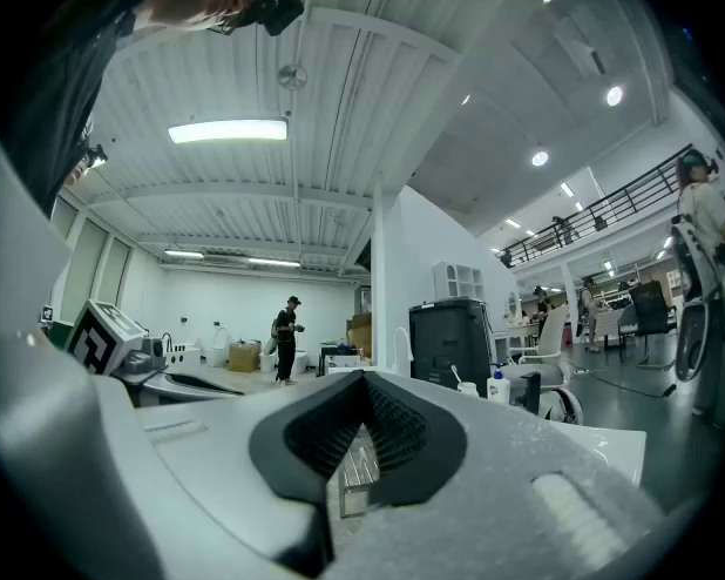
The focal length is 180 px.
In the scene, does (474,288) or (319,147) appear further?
(474,288)

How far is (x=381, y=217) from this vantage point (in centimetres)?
173.4

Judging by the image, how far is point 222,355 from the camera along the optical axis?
144.87 inches

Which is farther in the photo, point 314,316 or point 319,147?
point 314,316

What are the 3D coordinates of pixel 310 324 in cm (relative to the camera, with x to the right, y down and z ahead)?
(-140.1, 93.2, 462.1)

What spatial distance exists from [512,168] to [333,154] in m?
5.724

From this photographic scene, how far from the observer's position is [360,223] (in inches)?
104.18

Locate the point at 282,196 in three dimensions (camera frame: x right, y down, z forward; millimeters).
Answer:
(-997, -1150, 1934)

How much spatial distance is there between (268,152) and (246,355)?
4114 millimetres

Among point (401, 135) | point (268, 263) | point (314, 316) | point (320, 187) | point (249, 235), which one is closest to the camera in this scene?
point (401, 135)

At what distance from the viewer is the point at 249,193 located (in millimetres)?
1823

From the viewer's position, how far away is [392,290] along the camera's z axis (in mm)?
1572

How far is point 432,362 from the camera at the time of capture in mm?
1302

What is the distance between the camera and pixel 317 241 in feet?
11.454

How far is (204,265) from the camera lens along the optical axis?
3.842 metres

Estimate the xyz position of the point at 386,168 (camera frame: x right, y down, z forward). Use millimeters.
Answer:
(262, -1335, 1710)

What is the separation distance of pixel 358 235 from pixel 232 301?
3.918m

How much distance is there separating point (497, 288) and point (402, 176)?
122.86 inches

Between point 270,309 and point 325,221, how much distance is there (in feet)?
9.831

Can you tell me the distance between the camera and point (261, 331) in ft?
14.156

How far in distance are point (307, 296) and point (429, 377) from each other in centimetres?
405.9

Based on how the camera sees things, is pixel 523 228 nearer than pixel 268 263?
No

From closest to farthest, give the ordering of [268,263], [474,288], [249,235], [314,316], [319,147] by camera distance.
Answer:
[319,147], [474,288], [249,235], [268,263], [314,316]
